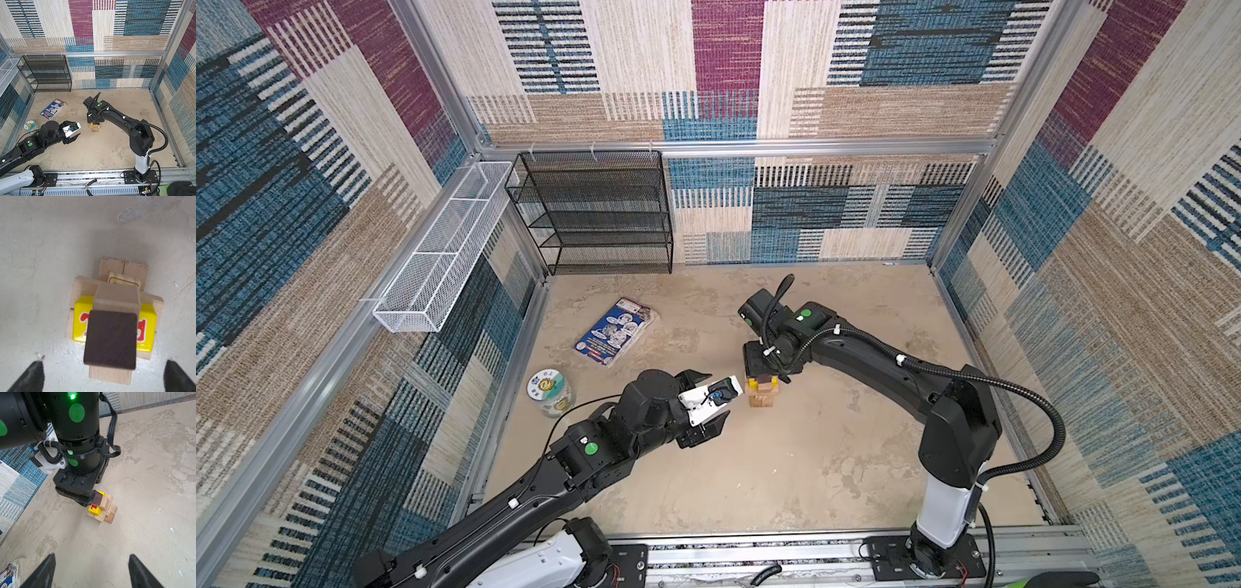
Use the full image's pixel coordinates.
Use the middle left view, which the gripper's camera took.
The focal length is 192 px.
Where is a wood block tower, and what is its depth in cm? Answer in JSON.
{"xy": [116, 296], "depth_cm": 12.5}
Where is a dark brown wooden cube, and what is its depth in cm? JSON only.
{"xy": [110, 340], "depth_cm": 11.0}
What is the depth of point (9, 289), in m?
0.228
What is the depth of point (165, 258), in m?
0.205
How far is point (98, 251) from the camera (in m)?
0.212
